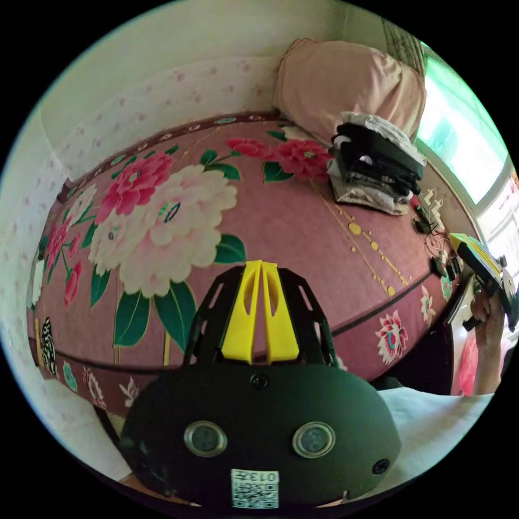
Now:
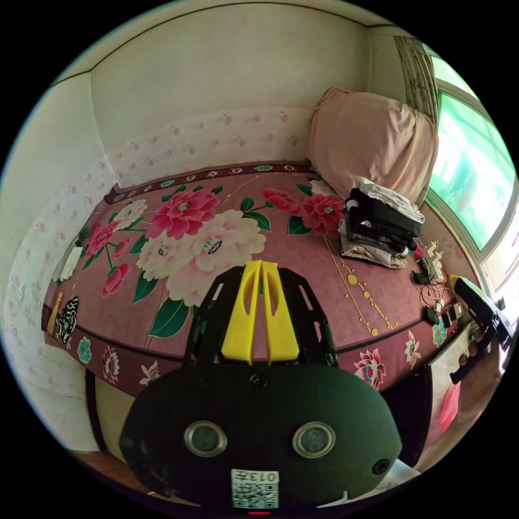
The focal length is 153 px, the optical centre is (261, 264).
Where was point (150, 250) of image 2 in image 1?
[100, 237]
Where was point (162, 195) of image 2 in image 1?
[112, 173]
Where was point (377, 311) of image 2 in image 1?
[389, 265]
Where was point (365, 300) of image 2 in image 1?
[374, 253]
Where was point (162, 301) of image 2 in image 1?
[118, 298]
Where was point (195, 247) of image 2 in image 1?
[149, 218]
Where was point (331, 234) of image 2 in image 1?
[319, 178]
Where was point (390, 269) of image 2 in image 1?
[392, 216]
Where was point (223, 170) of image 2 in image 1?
[178, 130]
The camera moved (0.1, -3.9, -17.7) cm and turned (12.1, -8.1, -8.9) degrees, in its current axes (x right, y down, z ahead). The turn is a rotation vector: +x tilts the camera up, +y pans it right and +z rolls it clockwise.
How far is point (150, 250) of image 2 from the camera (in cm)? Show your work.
Same point in image 1: (100, 237)
Lens distortion: too large to triangulate
Depth ~ 76.1 cm
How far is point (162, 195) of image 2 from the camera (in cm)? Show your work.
Same point in image 1: (112, 173)
Lens distortion: too large to triangulate
Depth ~ 115.7 cm
